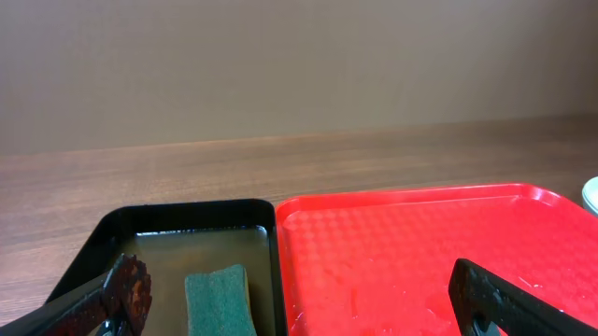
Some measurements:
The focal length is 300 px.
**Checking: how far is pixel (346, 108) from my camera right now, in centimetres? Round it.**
64 cm

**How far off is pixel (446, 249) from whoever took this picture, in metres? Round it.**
0.34 m

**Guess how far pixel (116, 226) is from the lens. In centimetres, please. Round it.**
33 cm

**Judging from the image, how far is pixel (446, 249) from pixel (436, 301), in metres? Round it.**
0.08 m

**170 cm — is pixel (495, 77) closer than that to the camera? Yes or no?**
Yes

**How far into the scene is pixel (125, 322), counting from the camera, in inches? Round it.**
3 in

